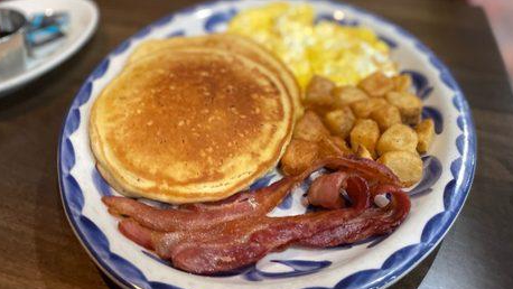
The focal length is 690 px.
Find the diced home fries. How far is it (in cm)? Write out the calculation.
Position in the image: (362, 126)
Opposite edges: (296, 126), (434, 126)
Size in the image = 434 - 296 = 138 px
Real size ≈ 9.8 cm
Distance from the camera = focal length * real size / size in the image = 690 * 9.8 / 138 = 49.0 cm
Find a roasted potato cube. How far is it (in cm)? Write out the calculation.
Position in the image: (403, 166)
Opposite edges: (384, 154), (421, 176)
Size in the image = sqrt((421 - 384)^2 + (176 - 154)^2) = 43 px
Real size ≈ 2.8 cm
Distance from the camera = focal length * real size / size in the image = 690 * 2.8 / 43 = 44.9 cm
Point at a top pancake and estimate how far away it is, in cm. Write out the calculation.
Position in the image: (190, 126)
Opposite edges: (92, 141), (291, 110)
Size in the image = sqrt((291 - 92)^2 + (141 - 110)^2) = 201 px
Real size ≈ 14.1 cm
Distance from the camera = focal length * real size / size in the image = 690 * 14.1 / 201 = 48.4 cm
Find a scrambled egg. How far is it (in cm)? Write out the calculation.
Position in the image: (315, 43)
Opposite edges: (234, 18), (395, 70)
Size in the image = sqrt((395 - 234)^2 + (70 - 18)^2) = 169 px
Real size ≈ 14.3 cm
Distance from the camera = focal length * real size / size in the image = 690 * 14.3 / 169 = 58.4 cm
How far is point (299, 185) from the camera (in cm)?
46.4
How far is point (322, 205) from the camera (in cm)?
44.7
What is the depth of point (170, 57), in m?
0.547
